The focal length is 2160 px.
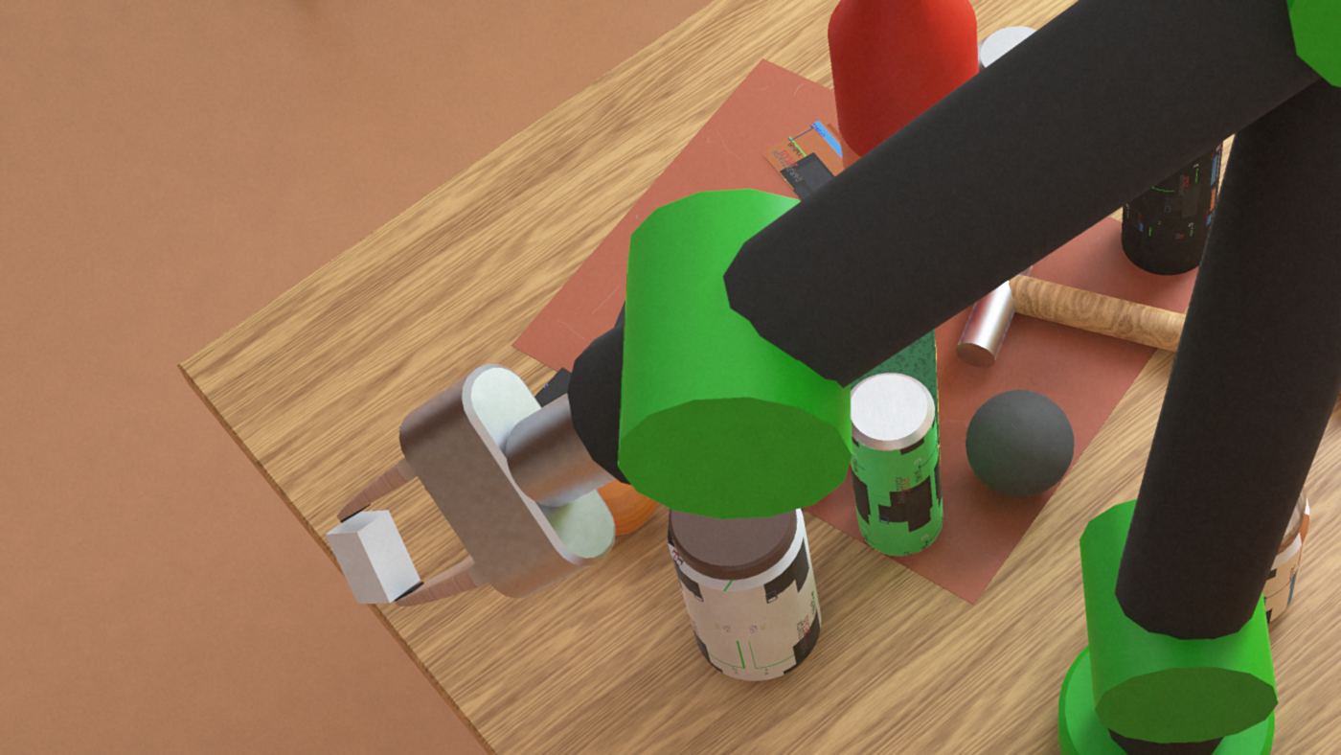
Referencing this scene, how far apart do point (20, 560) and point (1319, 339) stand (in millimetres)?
1854

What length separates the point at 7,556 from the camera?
2.420 metres

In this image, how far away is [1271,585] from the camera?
4.060 feet

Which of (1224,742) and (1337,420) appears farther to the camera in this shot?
(1337,420)

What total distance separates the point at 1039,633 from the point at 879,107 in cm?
33.0

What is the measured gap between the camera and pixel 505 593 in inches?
40.01

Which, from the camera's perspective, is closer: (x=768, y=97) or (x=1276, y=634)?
(x=1276, y=634)

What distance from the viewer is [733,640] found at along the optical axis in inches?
49.74

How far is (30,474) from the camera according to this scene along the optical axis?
2.478 meters

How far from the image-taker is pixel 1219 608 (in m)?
1.049

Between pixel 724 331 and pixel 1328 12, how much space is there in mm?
255

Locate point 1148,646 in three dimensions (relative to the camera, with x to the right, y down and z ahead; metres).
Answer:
(0.240, 0.135, 1.083)

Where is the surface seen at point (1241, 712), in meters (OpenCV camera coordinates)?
(0.294, 0.172, 1.110)

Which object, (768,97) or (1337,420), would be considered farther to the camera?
(768,97)

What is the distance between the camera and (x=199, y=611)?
7.690 feet

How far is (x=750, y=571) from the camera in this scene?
1201 millimetres

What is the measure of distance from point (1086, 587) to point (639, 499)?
31.5 centimetres
